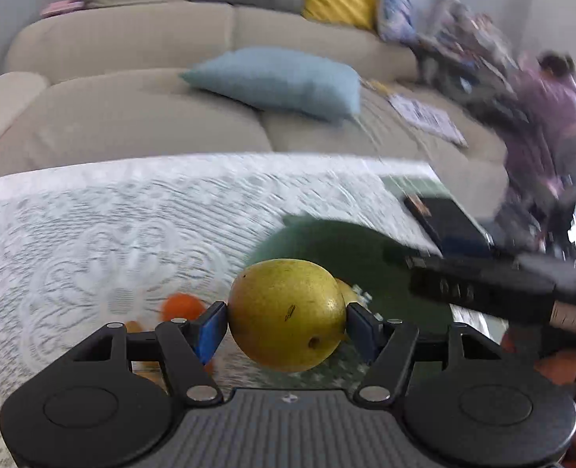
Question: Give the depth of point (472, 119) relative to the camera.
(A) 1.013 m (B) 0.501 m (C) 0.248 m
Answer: A

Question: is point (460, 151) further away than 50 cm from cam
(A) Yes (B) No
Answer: A

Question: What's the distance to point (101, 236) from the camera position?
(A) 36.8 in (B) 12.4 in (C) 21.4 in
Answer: B

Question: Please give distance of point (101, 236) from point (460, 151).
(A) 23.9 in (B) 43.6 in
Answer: B

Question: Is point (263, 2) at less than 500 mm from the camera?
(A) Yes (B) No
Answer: B

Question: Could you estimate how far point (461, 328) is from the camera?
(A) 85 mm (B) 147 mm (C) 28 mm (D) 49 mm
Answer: A

